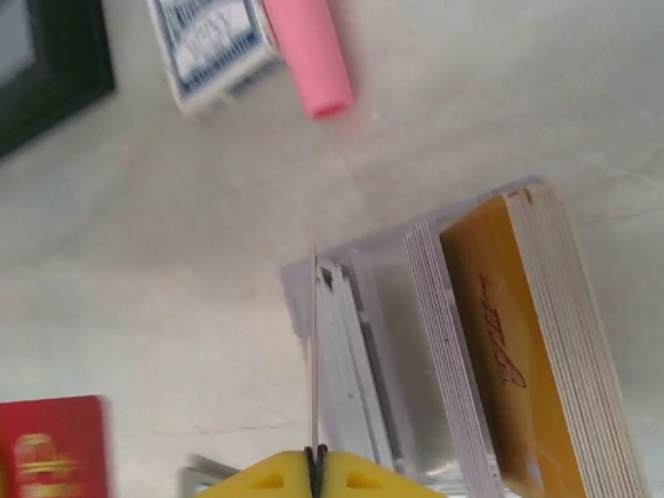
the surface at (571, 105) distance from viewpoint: 19.8 centimeters.
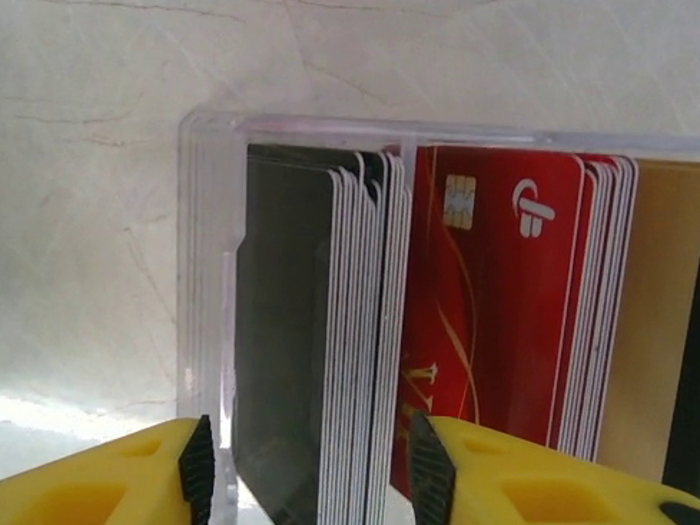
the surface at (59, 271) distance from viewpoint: 15.3 centimeters.
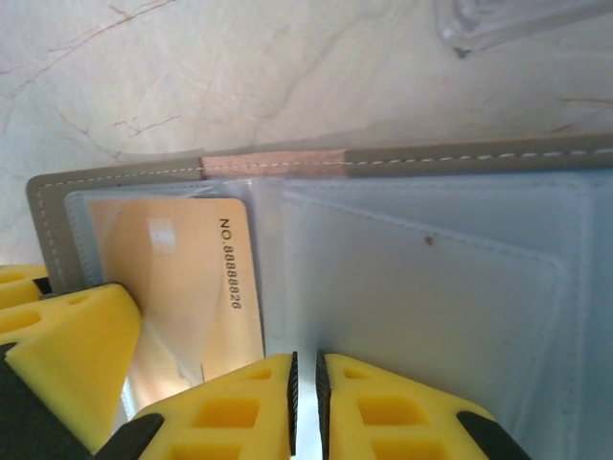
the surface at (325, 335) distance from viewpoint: 9.1 centimeters.
